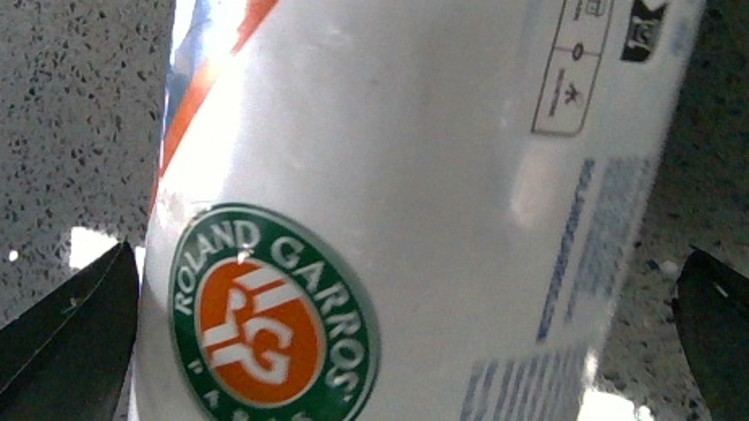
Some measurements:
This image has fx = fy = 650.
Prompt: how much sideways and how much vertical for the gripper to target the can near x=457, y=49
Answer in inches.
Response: Right 0.2 inches, up 1.6 inches

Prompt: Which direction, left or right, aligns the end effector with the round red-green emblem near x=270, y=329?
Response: Left

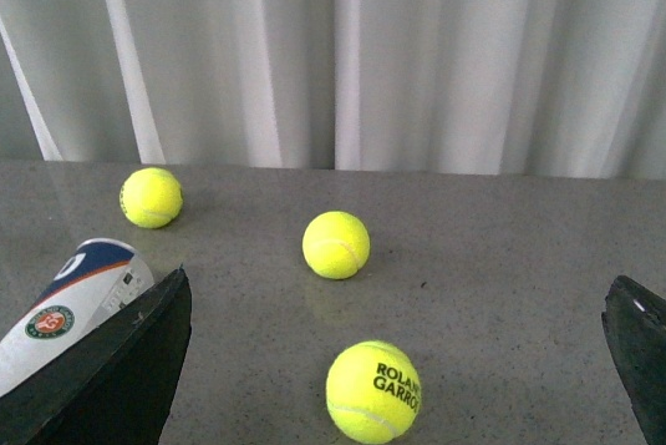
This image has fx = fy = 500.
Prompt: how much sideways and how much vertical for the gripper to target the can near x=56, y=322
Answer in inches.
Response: Left 8.8 inches, down 8.1 inches

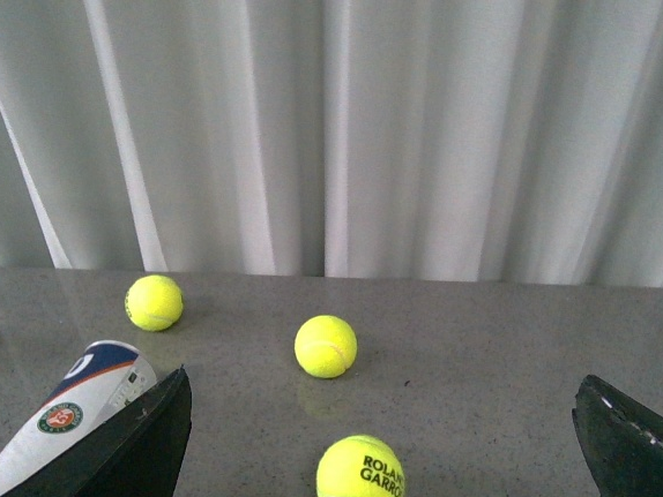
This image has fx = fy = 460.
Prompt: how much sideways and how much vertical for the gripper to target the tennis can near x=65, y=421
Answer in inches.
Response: Left 8.8 inches, down 8.1 inches

